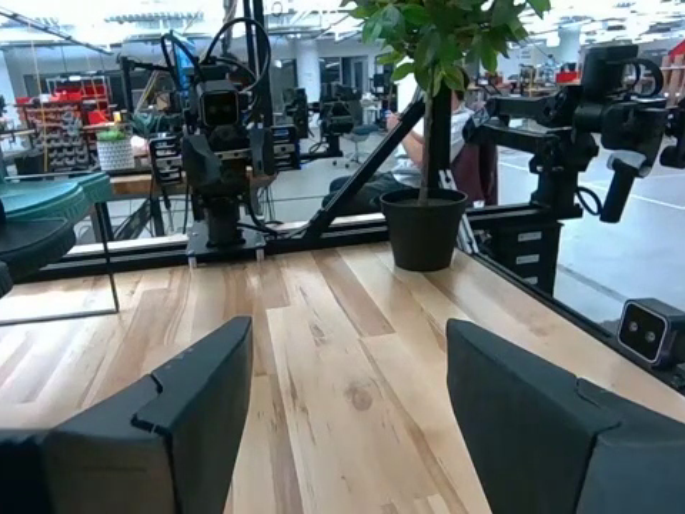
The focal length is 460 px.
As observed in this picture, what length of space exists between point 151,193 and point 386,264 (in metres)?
1.30

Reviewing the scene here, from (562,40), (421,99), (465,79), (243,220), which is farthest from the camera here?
(562,40)

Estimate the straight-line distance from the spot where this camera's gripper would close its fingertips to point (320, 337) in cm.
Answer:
41.0

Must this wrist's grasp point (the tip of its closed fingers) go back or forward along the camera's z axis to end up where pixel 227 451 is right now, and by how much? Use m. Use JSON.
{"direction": "back", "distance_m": 0.025}

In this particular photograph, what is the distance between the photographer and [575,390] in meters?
0.07

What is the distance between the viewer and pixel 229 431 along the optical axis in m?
0.09

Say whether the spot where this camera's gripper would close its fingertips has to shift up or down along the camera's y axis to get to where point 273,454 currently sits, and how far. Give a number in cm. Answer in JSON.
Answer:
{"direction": "down", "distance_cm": 13.0}

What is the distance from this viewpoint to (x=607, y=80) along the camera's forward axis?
81.3 cm

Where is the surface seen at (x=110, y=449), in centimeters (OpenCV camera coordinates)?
(-2.4, 2.0, 4.6)

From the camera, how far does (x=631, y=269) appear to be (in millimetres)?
3086

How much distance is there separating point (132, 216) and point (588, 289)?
2.57m

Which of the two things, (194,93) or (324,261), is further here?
(324,261)

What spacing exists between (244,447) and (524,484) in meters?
0.32

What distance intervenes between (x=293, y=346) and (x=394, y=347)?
0.11 meters

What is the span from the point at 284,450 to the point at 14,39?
213.85 inches

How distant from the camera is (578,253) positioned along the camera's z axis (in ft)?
11.08

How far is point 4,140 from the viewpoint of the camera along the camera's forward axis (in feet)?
14.99

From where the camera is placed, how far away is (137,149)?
2004 mm

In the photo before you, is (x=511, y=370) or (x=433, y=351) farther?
(x=433, y=351)

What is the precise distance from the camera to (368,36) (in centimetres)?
58.0

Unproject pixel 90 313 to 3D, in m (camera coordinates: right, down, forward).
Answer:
(-0.335, 0.075, 0.591)

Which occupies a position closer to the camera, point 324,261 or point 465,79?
point 465,79

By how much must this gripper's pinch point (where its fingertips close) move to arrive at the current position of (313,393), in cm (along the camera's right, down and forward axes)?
(-3.0, 10.3, 30.6)

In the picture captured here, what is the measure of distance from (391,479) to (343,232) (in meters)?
0.53

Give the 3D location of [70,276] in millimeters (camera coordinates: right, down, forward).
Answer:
(-442, 31, 721)

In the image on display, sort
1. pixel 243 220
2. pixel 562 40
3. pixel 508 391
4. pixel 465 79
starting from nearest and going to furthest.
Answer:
pixel 508 391
pixel 465 79
pixel 243 220
pixel 562 40

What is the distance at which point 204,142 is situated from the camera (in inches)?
24.90
